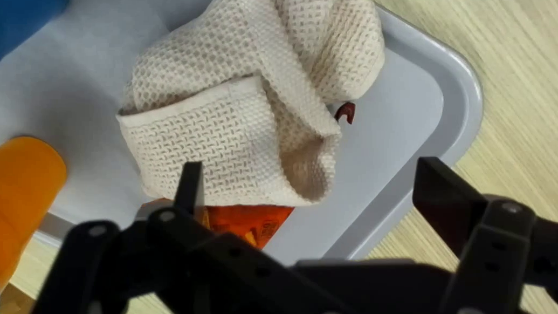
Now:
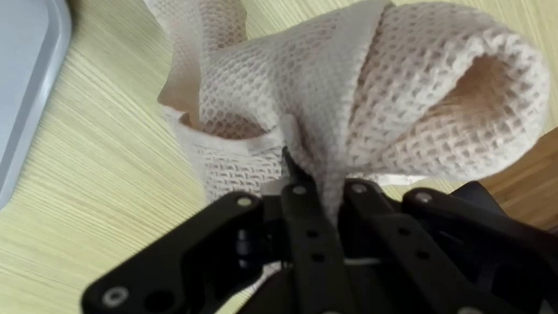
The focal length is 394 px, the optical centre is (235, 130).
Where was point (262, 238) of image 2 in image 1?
moved
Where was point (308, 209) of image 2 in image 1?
on the gripper
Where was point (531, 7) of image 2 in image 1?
out of view
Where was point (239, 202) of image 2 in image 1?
on the gripper
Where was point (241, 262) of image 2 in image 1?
moved
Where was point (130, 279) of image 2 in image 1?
on the gripper
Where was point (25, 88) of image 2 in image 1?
[374, 195]
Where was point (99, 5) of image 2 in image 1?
[504, 111]
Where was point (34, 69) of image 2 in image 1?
[396, 177]
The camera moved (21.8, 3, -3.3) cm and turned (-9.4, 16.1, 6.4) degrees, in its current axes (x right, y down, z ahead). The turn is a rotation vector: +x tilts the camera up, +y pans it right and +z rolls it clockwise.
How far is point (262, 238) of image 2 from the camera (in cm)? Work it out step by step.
Match in image 1: it moved, so can't triangulate
Depth: about 12.0 cm
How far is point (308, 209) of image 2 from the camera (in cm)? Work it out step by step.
Match in image 1: it moves with the camera, so can't triangulate
Depth: about 11.2 cm
